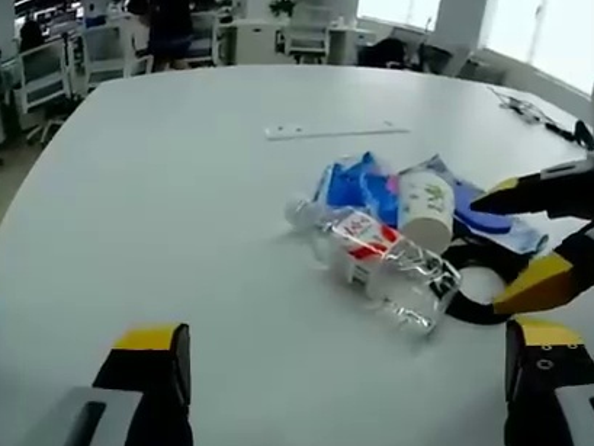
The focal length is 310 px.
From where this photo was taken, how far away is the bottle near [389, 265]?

9.3 inches

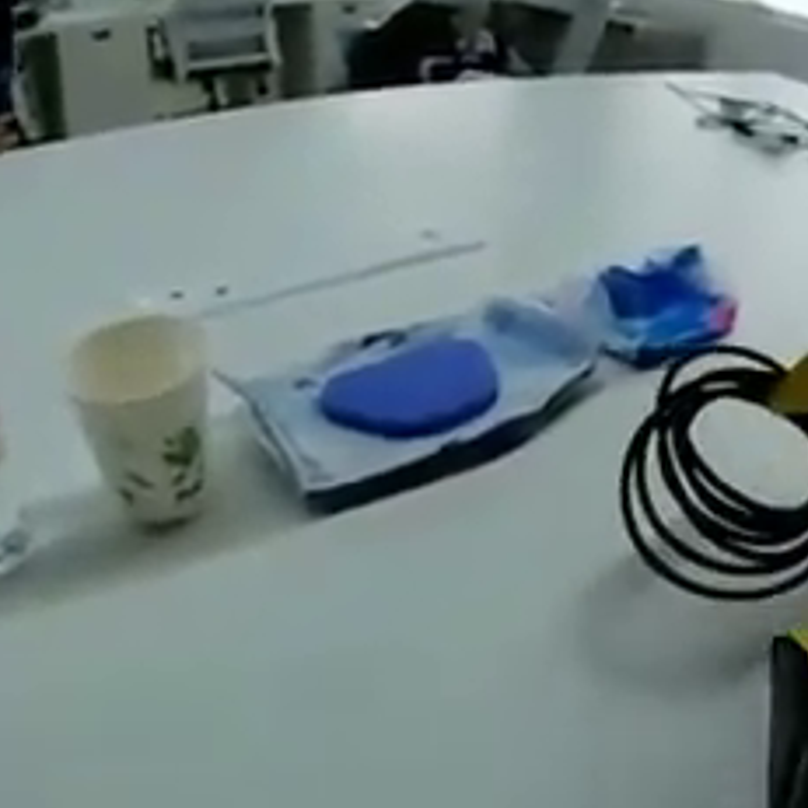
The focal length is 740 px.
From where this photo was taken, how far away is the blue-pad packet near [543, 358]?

17.5 inches

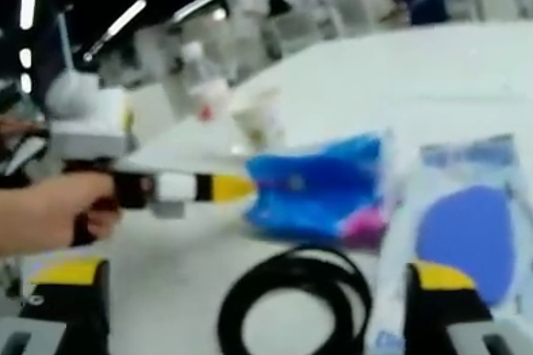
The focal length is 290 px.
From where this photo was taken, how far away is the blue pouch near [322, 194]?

9.2 inches

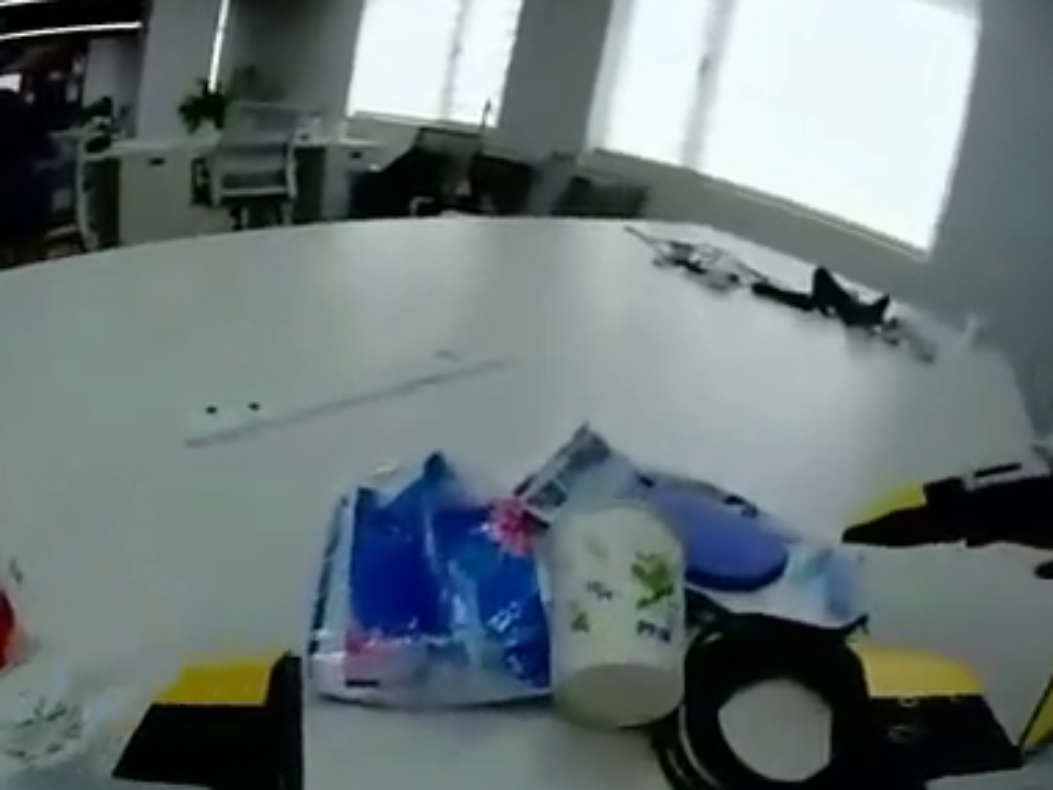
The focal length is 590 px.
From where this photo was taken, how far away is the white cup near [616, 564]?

9.2 inches

